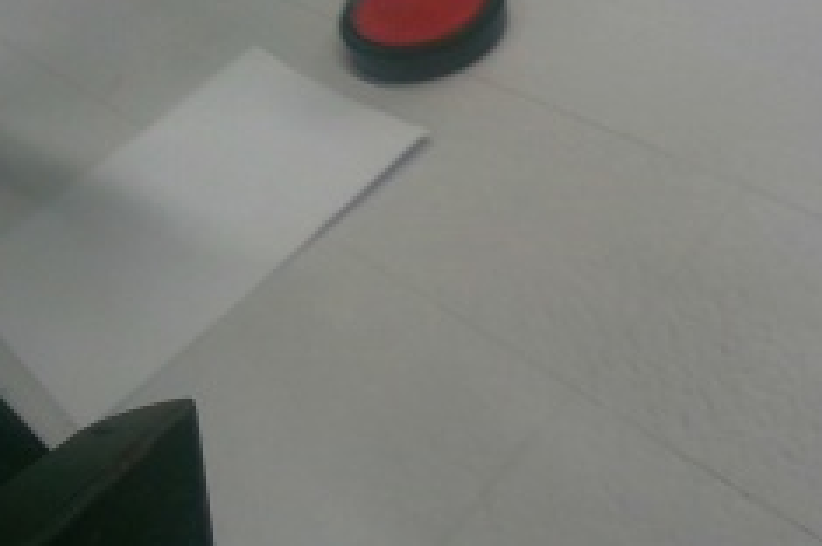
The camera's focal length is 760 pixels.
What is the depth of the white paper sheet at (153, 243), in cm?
27.6
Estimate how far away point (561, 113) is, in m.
0.275
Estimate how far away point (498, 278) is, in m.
0.239
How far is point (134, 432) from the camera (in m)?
0.084
